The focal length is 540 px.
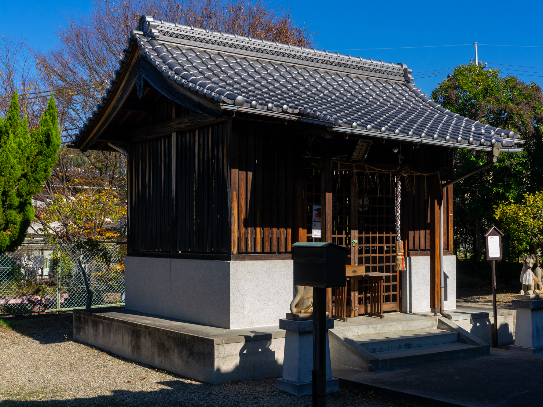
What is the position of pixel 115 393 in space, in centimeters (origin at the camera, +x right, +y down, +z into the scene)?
(-193, 235, 675)

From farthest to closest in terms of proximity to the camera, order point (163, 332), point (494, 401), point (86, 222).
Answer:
point (86, 222) → point (163, 332) → point (494, 401)

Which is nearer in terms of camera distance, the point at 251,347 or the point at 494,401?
the point at 494,401

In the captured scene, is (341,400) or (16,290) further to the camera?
(16,290)

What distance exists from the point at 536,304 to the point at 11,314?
36.8ft

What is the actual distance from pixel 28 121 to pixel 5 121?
21.6 ft

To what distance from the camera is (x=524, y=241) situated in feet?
50.9

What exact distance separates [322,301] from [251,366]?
2909 mm

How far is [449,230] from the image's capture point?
1044cm

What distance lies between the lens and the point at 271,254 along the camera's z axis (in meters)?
8.31

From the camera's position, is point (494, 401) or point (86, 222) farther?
point (86, 222)

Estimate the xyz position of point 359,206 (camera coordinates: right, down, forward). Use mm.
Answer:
(1540, 53, 9469)

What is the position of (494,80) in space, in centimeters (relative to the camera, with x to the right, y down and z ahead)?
(764, -422, 1852)

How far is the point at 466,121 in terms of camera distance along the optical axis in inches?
396

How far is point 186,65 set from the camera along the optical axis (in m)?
8.85

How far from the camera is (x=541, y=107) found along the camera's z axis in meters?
18.4

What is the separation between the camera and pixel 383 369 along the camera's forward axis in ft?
23.9

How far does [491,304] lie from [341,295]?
8.46 m

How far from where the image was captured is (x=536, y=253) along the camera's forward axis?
15.6 m

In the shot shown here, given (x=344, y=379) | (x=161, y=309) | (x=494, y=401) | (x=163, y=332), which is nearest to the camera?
(x=494, y=401)

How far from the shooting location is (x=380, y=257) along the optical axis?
9.82 meters

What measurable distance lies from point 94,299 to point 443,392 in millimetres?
10351

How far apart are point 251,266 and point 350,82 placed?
462 cm
